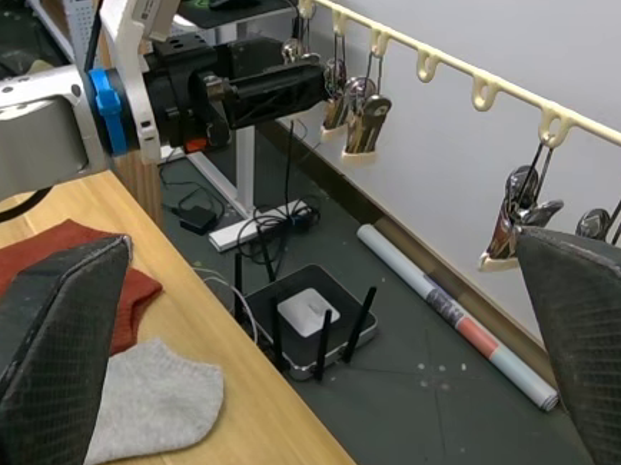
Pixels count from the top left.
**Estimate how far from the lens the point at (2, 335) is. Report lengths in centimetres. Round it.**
That's 7 cm.

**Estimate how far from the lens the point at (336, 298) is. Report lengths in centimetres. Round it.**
That's 129 cm.

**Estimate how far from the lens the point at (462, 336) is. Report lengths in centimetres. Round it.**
That's 130 cm.

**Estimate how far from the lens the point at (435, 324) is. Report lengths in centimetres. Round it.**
That's 134 cm.

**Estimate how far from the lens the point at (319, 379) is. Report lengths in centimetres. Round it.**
That's 118 cm.

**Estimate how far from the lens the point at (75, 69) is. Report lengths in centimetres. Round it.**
That's 28 cm.

